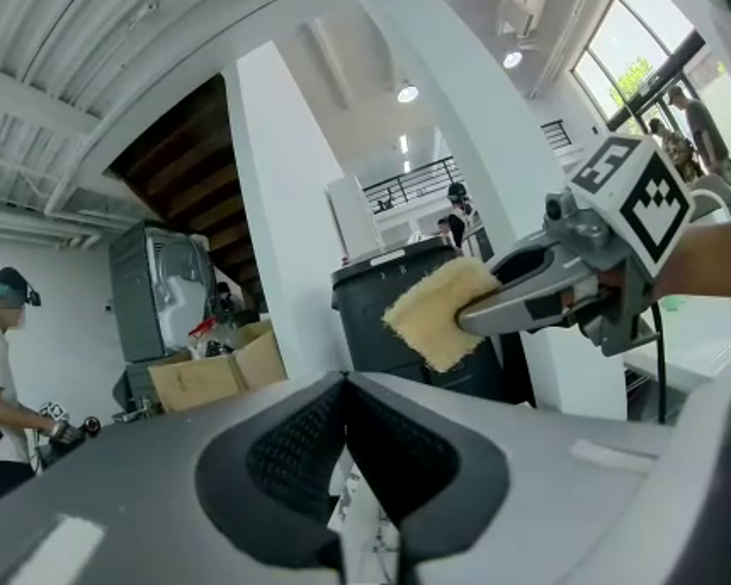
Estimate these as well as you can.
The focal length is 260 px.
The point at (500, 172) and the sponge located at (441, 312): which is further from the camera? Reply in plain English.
That would be the point at (500, 172).
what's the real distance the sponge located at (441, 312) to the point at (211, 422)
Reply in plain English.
Around 17.7 centimetres, point to point.
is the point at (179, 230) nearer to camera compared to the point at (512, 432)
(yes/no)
no
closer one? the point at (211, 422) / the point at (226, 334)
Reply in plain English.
The nearer one is the point at (211, 422).
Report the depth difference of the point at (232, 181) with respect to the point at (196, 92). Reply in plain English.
Around 55.9 centimetres, I think.
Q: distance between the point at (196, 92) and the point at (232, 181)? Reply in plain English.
It comes to 76.4 centimetres.
